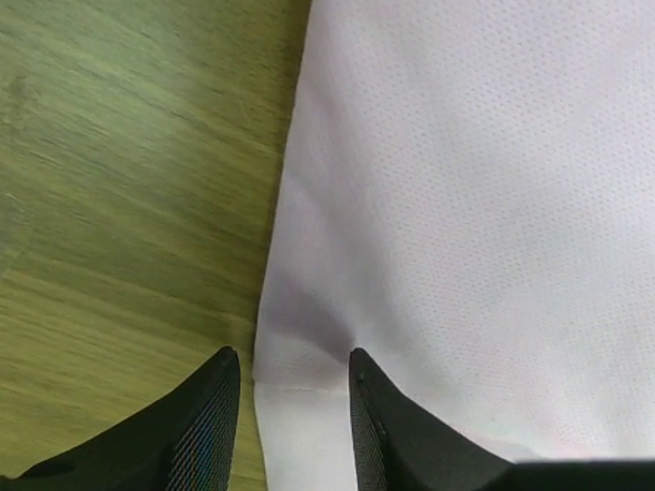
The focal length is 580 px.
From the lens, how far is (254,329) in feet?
0.500

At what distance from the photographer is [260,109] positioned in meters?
0.125

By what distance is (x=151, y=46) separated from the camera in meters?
0.118

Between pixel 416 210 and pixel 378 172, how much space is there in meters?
0.014

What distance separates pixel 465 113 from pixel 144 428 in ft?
0.299

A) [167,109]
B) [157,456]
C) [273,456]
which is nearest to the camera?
[157,456]

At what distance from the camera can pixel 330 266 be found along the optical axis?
0.145m

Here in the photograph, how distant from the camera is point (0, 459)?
0.562 ft

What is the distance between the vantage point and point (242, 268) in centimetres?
14.4

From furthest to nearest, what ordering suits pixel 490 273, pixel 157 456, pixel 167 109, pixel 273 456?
pixel 273 456, pixel 490 273, pixel 167 109, pixel 157 456

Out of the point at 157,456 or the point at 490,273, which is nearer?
the point at 157,456

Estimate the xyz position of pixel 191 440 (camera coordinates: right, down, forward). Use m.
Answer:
(-0.022, 0.031, 0.089)

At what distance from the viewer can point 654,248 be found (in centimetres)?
14.6

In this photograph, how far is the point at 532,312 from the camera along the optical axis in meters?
0.154

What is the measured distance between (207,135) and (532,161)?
7.4cm

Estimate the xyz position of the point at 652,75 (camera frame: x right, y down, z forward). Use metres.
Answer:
(0.069, -0.036, 0.126)

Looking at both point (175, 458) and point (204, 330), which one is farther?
point (204, 330)

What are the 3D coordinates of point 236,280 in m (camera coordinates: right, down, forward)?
(-0.023, 0.009, 0.145)

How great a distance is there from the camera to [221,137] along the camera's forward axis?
0.128 metres

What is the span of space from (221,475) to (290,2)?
9.7 centimetres

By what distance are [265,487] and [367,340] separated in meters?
0.068

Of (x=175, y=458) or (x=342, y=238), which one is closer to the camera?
(x=175, y=458)
